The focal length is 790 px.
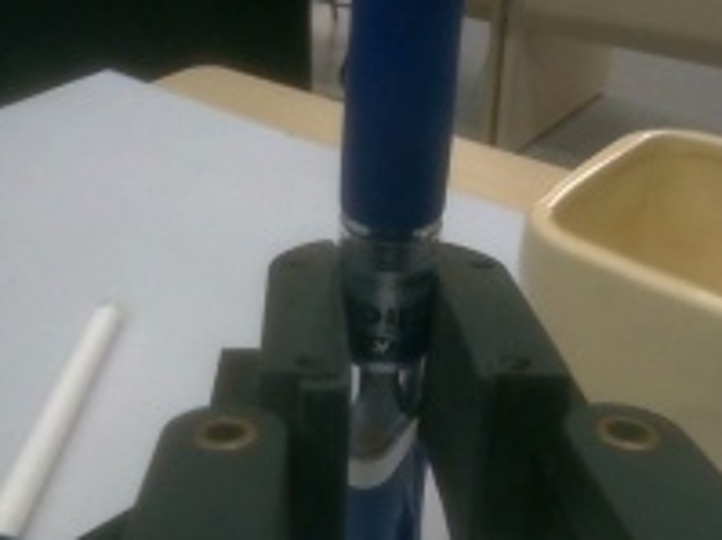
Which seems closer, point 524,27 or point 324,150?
point 324,150

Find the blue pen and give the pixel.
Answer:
[408,92]

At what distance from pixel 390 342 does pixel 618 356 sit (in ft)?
0.38

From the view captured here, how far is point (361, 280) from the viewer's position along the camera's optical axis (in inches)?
3.46

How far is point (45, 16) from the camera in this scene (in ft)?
3.27

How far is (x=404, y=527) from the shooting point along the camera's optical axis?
3.98 inches

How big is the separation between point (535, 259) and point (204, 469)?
0.480ft

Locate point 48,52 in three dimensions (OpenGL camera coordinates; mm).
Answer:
(-417, 291, -1020)

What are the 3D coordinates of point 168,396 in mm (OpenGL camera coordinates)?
(-76, -50, -306)

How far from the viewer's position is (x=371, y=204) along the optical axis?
8.4 cm

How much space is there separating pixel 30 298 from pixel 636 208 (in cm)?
26.5

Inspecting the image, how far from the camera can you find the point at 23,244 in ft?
1.30

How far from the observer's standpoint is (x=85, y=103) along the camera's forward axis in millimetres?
546

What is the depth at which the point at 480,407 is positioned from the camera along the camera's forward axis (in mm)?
74

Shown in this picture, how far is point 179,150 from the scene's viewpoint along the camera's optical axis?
0.48 meters

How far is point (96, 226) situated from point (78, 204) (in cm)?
2.7

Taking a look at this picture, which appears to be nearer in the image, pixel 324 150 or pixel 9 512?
pixel 9 512
